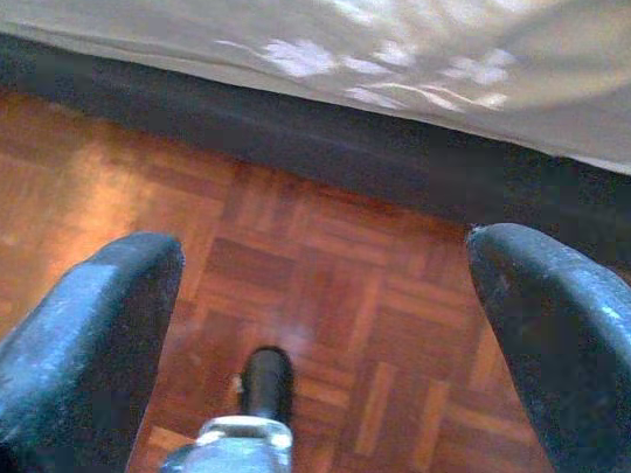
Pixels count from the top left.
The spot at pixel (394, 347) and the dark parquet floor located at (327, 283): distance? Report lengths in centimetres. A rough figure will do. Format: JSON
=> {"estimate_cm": 13}
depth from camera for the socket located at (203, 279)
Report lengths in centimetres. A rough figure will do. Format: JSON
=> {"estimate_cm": null}
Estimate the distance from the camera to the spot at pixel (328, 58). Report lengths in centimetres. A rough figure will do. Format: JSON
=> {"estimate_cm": 35}
